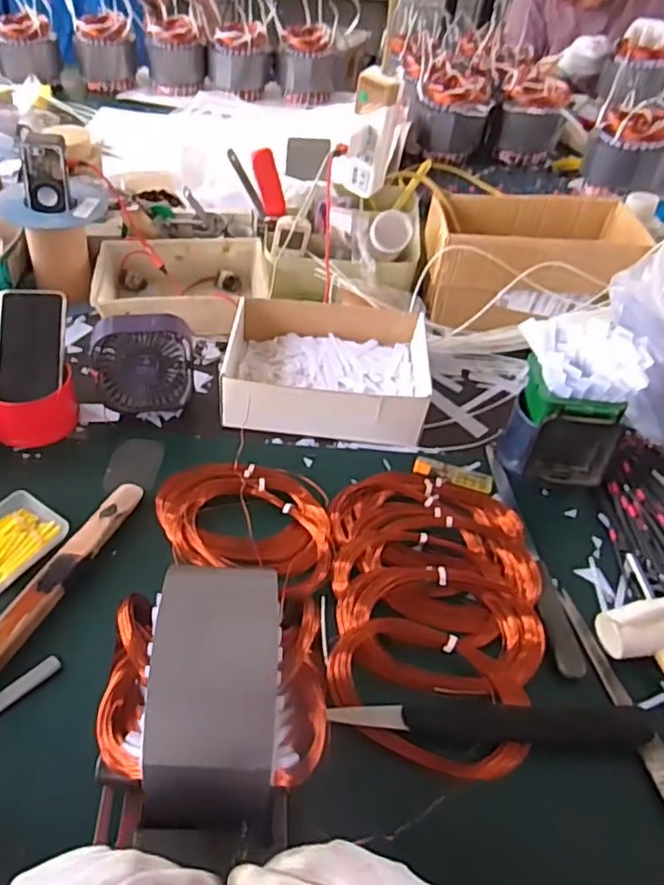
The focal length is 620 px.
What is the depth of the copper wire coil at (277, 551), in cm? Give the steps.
Opposite edges: (155, 498), (332, 549)
Actual size ≈ 19.2 cm
Size in the image = sqrt((332 - 155)^2 + (549 - 498)^2) = 184 px
Depth = focal length * actual size / size in the image = 620 * 19.2 / 184 = 64.7 cm
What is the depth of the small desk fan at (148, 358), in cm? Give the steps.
Opposite edges: (90, 364), (193, 364)
Actual size ≈ 12.5 cm
Size in the image = 193 - 90 = 103 px
Depth = focal length * actual size / size in the image = 620 * 12.5 / 103 = 75.2 cm
